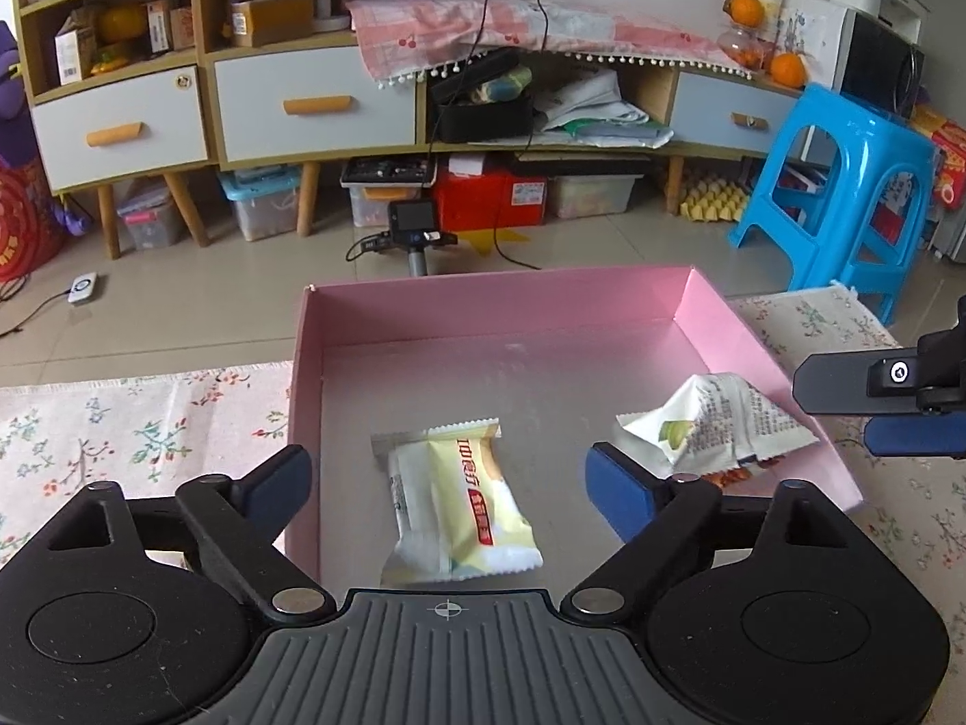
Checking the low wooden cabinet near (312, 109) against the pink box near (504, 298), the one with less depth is the pink box.
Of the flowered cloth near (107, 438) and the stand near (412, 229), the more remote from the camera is the stand.
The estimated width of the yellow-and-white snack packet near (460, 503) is 50 mm.
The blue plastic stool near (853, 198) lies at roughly 727 mm from the camera.
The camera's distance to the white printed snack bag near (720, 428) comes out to 206 mm.
